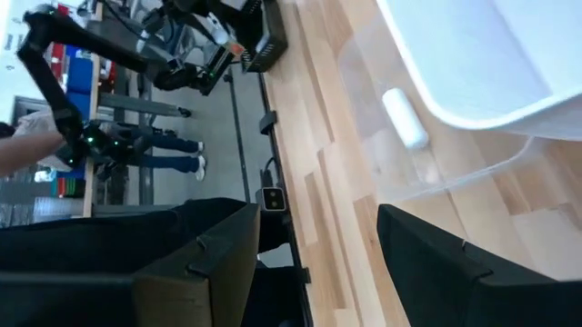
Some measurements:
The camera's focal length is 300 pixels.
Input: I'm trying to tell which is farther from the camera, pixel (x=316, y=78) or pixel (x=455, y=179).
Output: pixel (x=316, y=78)
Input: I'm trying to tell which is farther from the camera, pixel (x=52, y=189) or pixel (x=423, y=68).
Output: pixel (x=52, y=189)
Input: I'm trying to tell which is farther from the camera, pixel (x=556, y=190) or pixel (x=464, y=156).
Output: pixel (x=464, y=156)
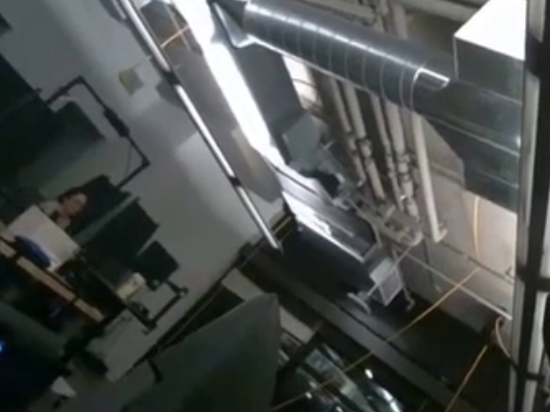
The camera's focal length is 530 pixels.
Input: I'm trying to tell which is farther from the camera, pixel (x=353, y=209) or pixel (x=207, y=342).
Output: pixel (x=353, y=209)
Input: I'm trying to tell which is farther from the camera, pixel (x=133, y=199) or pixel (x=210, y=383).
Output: pixel (x=133, y=199)
